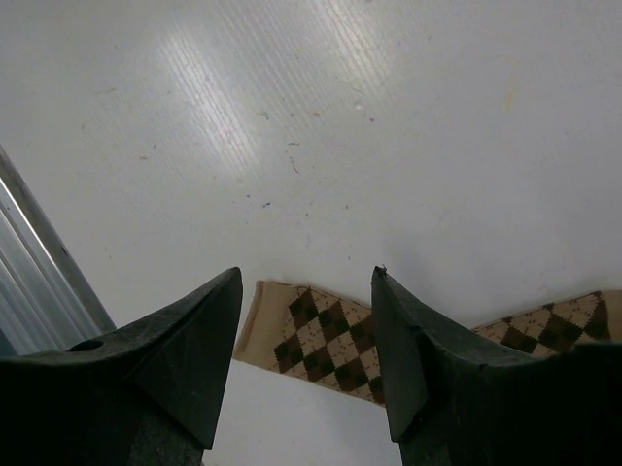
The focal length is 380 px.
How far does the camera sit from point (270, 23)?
27.9cm
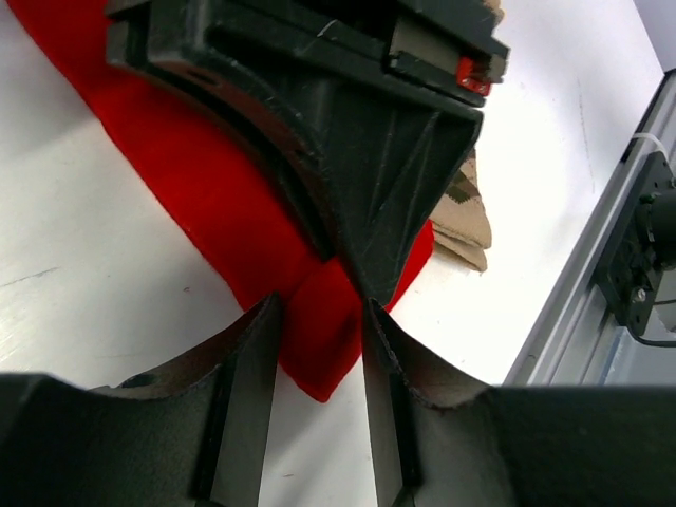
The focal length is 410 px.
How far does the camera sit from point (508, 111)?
28.5cm
